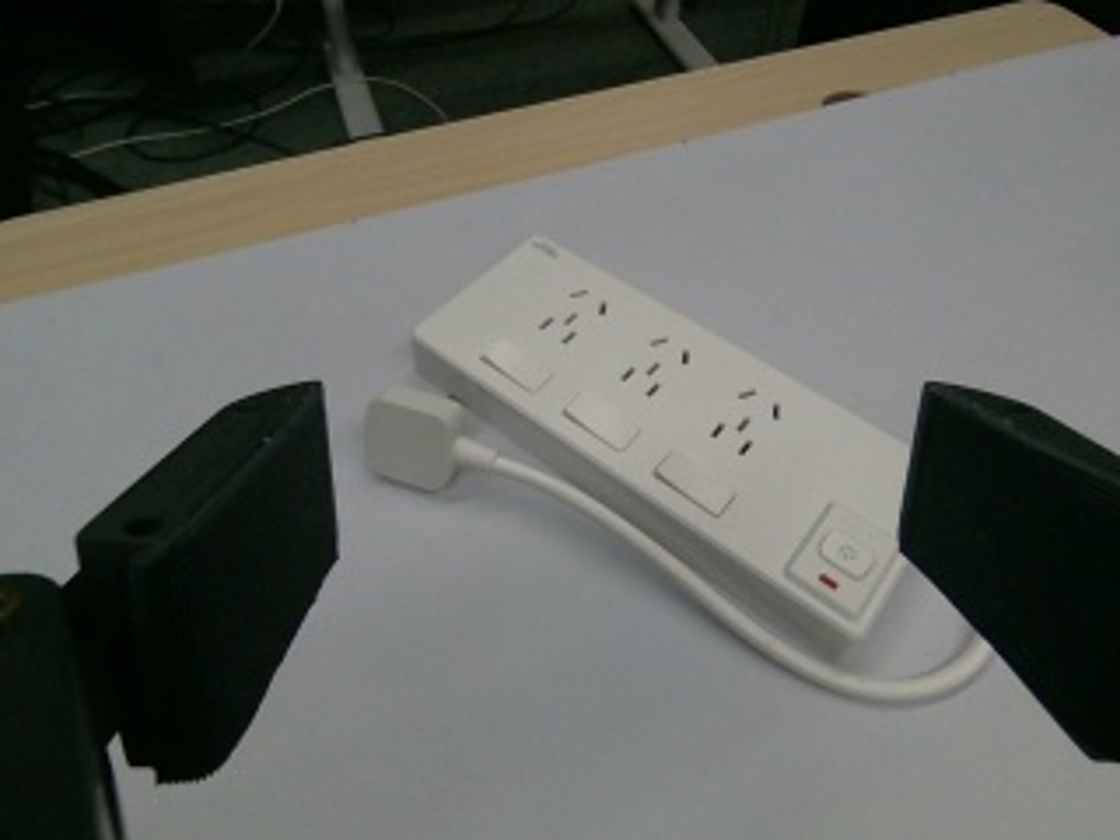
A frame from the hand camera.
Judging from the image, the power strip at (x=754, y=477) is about 0.211 m long.
